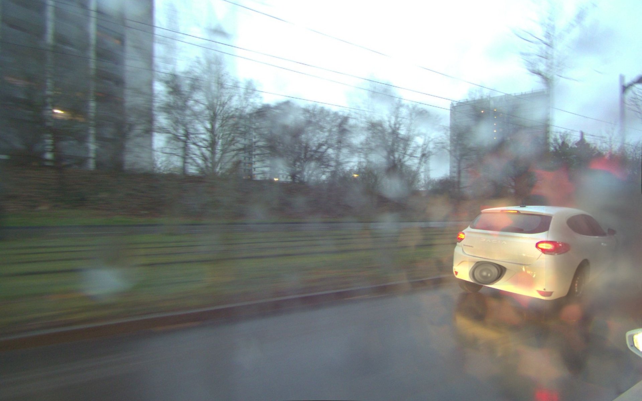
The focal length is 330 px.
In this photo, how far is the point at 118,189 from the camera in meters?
23.2

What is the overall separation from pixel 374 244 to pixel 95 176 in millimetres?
22819

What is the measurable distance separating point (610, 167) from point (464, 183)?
13740mm

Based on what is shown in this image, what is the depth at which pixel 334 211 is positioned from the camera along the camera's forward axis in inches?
1162

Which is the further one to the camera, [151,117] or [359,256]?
[151,117]

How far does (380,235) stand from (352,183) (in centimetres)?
2257

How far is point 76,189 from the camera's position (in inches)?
857

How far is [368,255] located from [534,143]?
659 cm

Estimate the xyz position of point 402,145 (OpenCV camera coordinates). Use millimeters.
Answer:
(9221, -6481, 38570)

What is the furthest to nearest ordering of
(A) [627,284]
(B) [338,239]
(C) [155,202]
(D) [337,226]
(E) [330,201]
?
(E) [330,201] → (C) [155,202] → (D) [337,226] → (B) [338,239] → (A) [627,284]

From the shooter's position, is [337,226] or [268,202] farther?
[268,202]

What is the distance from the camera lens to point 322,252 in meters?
8.94

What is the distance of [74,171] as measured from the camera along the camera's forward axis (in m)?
23.7

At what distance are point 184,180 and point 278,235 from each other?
56.1ft

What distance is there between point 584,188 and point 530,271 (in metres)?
77.6

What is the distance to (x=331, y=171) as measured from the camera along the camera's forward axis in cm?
3589

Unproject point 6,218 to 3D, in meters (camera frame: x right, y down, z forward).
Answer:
(-17.07, 0.78, 17.73)

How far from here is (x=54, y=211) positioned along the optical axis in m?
19.5

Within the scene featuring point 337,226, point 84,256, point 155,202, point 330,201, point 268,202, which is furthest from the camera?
point 330,201

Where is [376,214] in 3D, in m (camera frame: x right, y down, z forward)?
(4.95, 1.01, 30.82)

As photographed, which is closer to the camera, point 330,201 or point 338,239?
point 338,239

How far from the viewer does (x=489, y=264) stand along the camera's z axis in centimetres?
430

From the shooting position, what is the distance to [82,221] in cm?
1847
